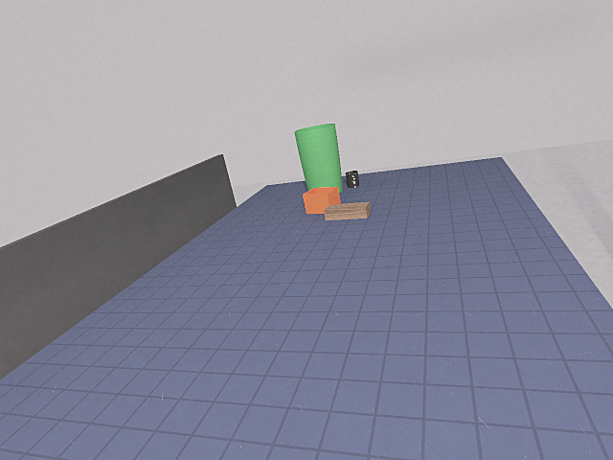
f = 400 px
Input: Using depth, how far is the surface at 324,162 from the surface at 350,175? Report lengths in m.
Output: 0.101 m
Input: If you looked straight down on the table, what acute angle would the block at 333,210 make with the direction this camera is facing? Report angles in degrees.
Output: 65°
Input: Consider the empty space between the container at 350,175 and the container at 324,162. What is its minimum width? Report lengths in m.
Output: 0.014 m
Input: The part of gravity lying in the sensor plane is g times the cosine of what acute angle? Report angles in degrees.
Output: 19°
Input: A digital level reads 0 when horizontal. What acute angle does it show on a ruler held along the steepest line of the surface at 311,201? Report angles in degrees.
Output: 90°
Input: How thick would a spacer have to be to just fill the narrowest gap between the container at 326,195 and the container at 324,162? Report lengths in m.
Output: 0.072 m
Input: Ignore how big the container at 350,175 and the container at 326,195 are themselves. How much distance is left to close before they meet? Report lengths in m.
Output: 0.154 m
